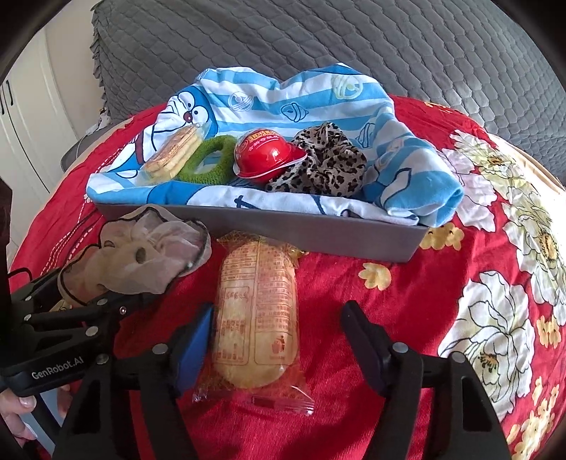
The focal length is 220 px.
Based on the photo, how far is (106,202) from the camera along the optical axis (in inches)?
5.96

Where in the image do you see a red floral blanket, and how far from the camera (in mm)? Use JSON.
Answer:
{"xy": [460, 283], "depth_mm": 101}

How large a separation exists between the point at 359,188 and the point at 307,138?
82 mm

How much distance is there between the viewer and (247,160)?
15.5 centimetres

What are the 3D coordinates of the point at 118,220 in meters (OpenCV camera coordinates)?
(-0.113, -0.019, 0.119)

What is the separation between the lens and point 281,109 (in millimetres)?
247

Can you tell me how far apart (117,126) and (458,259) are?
80.2 cm

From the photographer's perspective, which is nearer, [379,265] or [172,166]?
[379,265]

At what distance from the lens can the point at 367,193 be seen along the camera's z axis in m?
0.146

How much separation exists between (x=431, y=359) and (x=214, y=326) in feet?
0.332

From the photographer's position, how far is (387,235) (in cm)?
11.3

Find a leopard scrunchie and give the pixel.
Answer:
(328, 166)

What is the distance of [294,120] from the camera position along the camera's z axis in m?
0.262

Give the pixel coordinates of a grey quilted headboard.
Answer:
[318,42]

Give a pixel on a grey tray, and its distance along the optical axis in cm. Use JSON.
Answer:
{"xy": [318, 226], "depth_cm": 12.1}

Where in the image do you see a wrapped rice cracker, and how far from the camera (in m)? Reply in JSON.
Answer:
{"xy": [256, 311], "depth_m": 0.098}

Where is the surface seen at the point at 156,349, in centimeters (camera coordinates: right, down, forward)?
(-4.9, 4.0, 6.9)

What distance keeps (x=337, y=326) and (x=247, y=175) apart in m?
0.123

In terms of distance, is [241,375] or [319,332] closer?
[241,375]

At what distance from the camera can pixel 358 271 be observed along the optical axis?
0.433ft

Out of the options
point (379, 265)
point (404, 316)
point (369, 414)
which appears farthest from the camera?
point (379, 265)

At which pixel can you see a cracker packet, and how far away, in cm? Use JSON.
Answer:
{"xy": [173, 155], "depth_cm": 17.6}

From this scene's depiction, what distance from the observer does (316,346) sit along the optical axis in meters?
0.108
